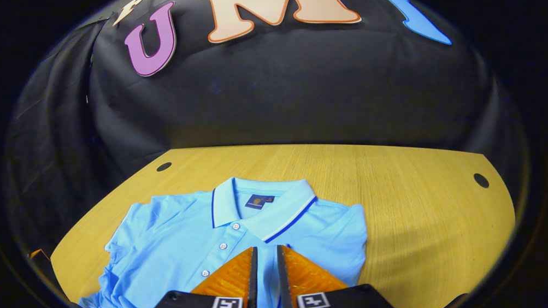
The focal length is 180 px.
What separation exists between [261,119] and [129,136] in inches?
23.16

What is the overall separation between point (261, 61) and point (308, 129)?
8.78 inches

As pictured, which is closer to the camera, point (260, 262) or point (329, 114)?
point (260, 262)

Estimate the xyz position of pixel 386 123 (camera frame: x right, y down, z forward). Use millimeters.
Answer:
(273, -94, 355)

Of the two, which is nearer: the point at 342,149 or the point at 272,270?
the point at 272,270

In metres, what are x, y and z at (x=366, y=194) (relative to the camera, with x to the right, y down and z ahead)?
(0.152, 0.069, 0.247)

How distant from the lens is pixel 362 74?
1.032 ft

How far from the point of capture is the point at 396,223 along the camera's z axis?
177mm

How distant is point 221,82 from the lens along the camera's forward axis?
40.4 cm

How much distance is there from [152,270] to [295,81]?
0.482 meters

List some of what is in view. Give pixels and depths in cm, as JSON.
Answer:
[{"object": "shirt", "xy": [198, 239], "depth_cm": 19.9}, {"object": "collar", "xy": [264, 207], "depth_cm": 24.9}]

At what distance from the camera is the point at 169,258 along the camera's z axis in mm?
164

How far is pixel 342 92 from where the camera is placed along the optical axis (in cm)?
35.2

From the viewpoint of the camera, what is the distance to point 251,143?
494 millimetres

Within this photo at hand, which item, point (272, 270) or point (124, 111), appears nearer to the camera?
point (272, 270)

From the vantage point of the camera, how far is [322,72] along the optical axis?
1.119ft

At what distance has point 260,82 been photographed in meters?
0.388

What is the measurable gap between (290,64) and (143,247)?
489 millimetres
